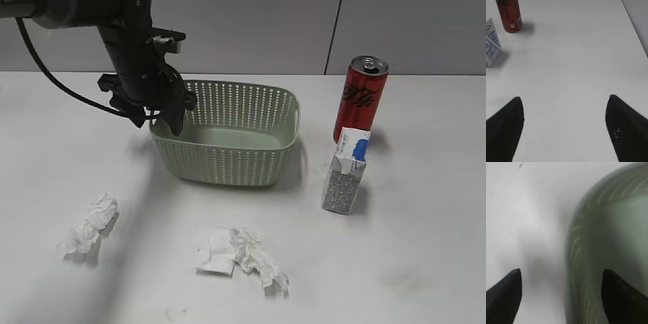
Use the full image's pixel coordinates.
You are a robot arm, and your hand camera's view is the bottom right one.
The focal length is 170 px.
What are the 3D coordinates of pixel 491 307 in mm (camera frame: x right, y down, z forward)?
(-33, 28, 72)

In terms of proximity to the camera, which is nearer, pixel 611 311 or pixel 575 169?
pixel 611 311

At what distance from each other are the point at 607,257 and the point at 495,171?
0.142 m

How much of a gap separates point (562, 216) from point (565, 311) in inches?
4.29

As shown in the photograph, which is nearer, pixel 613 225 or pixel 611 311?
pixel 611 311

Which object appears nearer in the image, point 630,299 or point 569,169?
point 630,299

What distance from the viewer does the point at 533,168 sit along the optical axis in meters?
0.165

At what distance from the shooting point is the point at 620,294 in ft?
0.297

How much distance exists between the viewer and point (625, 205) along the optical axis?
16.7 centimetres

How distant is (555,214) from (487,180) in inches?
2.99

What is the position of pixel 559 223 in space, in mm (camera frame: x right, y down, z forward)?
(-8, -21, 178)

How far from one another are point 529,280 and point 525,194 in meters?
0.094

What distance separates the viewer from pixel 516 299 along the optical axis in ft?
0.350

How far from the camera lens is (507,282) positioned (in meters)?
0.094

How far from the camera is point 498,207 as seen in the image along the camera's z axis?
0.168m

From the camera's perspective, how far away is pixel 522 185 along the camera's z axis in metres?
0.167

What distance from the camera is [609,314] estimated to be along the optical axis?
0.106m

